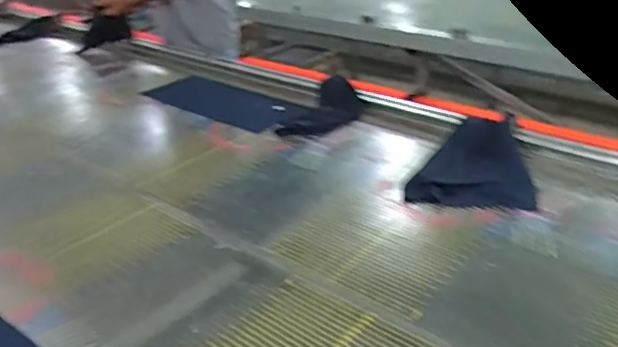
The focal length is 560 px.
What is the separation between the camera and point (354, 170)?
4.128 ft

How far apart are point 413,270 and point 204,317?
1.055 ft

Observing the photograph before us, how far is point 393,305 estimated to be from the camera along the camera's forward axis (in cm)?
80.3

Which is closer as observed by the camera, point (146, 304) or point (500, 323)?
point (500, 323)

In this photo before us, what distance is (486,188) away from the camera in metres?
1.055

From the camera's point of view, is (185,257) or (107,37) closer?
(185,257)

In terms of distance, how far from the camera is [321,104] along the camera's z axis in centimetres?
148.0

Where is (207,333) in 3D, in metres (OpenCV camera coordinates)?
(-0.137, 0.216, 0.754)

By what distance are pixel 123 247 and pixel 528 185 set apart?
74.9 cm

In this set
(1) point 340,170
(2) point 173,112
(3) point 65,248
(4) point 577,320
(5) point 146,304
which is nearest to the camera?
(4) point 577,320

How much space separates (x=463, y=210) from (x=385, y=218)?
0.482ft

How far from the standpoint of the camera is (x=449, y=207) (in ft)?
3.374

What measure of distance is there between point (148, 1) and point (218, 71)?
0.648 meters

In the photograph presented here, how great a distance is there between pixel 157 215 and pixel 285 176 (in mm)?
257

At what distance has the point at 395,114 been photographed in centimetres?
144.4

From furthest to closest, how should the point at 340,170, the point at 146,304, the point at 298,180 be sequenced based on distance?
the point at 340,170 → the point at 298,180 → the point at 146,304

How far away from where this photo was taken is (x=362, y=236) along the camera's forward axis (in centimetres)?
95.2

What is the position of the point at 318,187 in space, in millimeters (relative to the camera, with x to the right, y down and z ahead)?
(19, 29, 1128)

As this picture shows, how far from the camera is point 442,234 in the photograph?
94.3 centimetres

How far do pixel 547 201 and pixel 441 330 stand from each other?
0.430m

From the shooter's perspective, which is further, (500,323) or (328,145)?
(328,145)

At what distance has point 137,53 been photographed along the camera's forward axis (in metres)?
2.610

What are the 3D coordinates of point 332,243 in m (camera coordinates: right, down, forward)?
(0.039, 0.118, 0.939)
